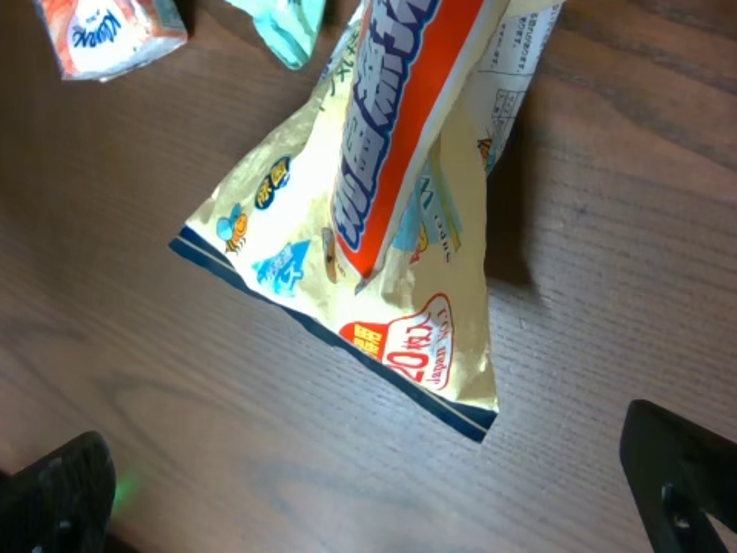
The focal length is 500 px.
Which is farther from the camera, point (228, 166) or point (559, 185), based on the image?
point (228, 166)

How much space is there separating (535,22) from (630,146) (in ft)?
0.16

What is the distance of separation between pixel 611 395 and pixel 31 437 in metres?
0.40

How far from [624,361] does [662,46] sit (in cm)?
10.8

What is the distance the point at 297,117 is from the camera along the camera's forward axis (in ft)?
0.52

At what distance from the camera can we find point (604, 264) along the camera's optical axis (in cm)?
17.8

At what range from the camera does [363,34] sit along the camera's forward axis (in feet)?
0.35

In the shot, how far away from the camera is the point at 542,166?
17.3 cm

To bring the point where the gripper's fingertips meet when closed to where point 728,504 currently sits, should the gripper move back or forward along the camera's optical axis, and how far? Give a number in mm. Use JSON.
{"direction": "back", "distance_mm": 25}

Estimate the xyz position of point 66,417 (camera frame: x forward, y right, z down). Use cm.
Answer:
(34.2, -21.3, 9.9)

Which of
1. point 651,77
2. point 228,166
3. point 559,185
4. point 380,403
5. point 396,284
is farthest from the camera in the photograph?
point 380,403

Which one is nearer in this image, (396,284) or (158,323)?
(396,284)

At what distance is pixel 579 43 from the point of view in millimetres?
156

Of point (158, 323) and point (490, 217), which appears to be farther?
point (158, 323)

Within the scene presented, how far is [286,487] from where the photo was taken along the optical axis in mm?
284

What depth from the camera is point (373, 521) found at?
0.27m

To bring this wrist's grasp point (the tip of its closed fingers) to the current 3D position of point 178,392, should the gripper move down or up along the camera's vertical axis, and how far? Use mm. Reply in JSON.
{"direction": "down", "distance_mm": 34}

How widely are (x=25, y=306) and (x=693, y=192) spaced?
1.179ft

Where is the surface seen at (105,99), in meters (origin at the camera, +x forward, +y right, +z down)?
(0.227, -0.123, -0.083)

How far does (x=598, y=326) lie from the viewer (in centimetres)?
18.7

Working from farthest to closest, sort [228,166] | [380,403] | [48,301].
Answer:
[48,301], [380,403], [228,166]

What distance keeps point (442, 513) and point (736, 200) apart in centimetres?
18.6

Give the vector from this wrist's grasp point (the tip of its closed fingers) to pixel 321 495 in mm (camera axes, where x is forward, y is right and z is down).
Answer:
(181, -22, 87)

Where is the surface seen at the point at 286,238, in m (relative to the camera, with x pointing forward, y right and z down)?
(0.155, -0.026, -0.012)

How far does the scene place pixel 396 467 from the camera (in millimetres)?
249

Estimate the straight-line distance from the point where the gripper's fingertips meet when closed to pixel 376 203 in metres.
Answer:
0.05

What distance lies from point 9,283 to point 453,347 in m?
0.30
